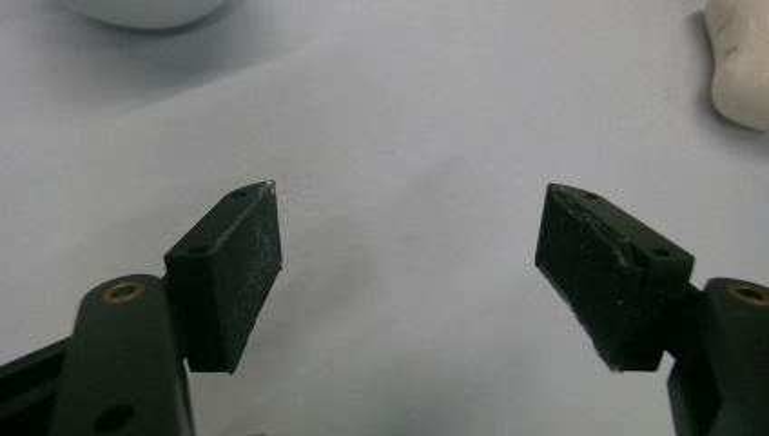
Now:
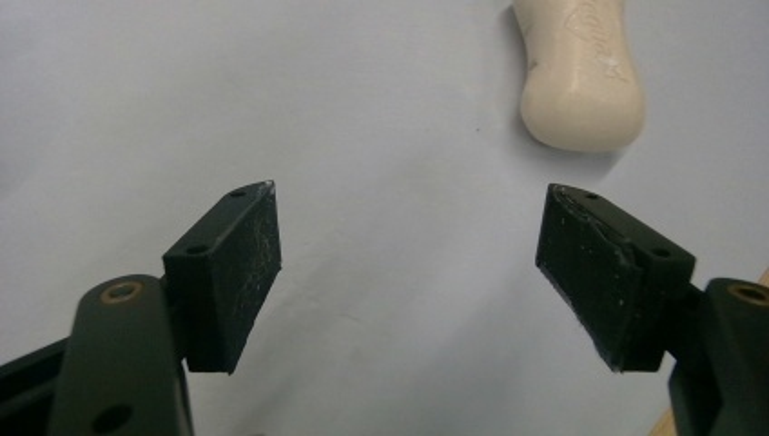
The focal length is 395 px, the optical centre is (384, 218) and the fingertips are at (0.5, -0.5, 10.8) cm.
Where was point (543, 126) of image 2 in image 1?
[740, 97]
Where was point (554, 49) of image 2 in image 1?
[759, 37]
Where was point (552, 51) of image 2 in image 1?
[756, 39]
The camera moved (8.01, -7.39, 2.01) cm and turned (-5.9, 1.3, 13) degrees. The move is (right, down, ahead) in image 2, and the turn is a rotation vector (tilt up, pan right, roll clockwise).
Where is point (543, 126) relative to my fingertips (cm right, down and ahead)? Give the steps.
In image 1: (740, 97)
Lens distortion: small
With the camera's turn undone = (740, 97) rotated by (5.9, -1.3, -13) degrees = (699, -26)
Shift in x = 699 - 543 = 156 px
Pixels from centre = 699 - 384 = 315 px
Depth = (focal length * move right - pixels from centre * move ahead) / shift = (395 * 8.01 - 315 * 2.01) / 156 = (3163.95 - 633.15) / 156 = 2530.8 / 156 = 16.2 cm
Right of the camera = (x - centre x) * depth / focal length = (543 - 384) * 16.2 / 395 = 6.5 cm
Down from the camera = (y - centre y) * depth / focal length = (126 - 218) * 16.2 / 395 = -3.8 cm
From the fingertips = (right, down, depth) - fingertips = (6.5, -3.8, 16.2) - (0.5, -0.5, 10.8) = (6.0, -3.3, 5.4) cm
Between the fingers? no
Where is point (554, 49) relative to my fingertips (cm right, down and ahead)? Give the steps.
In image 1: (759, 37)
Lens distortion: small
With the camera's turn undone = (759, 37) rotated by (5.9, -1.3, -13) degrees = (709, -95)
Shift in x = 709 - 554 = 155 px
Pixels from centre = 709 - 384 = 325 px
Depth = (focal length * move right - pixels from centre * move ahead) / shift = (395 * 8.01 - 325 * 2.01) / 155 = (3163.95 - 653.25) / 155 = 2510.7 / 155 = 16.2 cm
Right of the camera = (x - centre x) * depth / focal length = (554 - 384) * 16.2 / 395 = 7.0 cm
Down from the camera = (y - centre y) * depth / focal length = (49 - 218) * 16.2 / 395 = -6.9 cm
From the fingertips = (right, down, depth) - fingertips = (7.0, -6.9, 16.2) - (0.5, -0.5, 10.8) = (6.5, -6.4, 5.4) cm
Between the fingers? no
